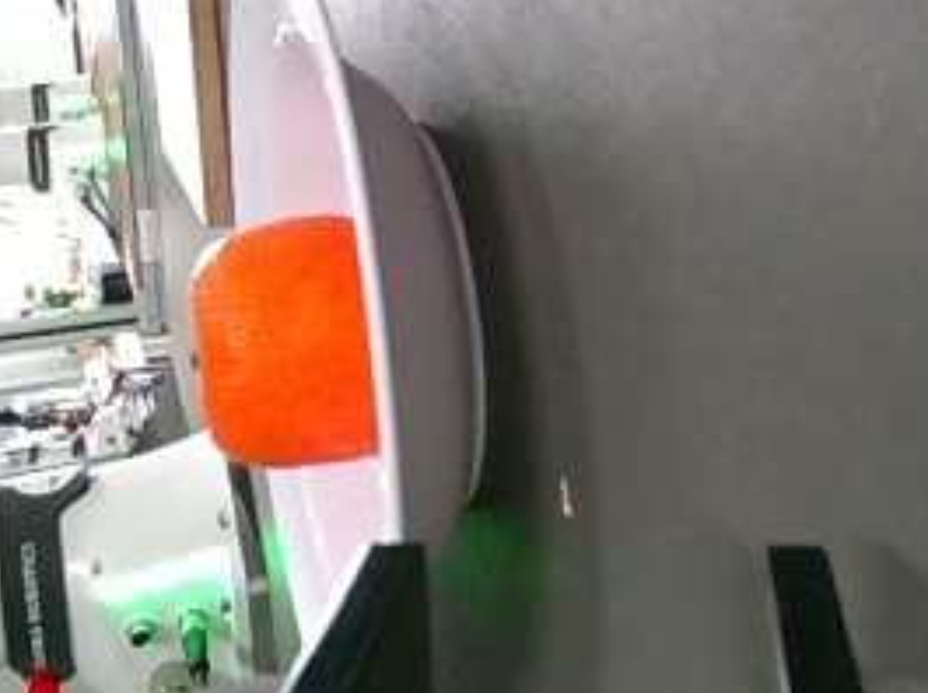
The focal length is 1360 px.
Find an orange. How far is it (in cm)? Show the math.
Position in the image: (288, 344)
Edges: (268, 220), (297, 467)
Size in pixels = √((297 - 268)² + (467 - 220)²) = 249 px
True size ≈ 6.1 cm
Depth = focal length · true size / size in pixels = 1360 · 6.1 / 249 = 33.3 cm
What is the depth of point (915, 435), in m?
0.154
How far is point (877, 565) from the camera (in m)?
0.164
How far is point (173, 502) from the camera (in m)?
0.847
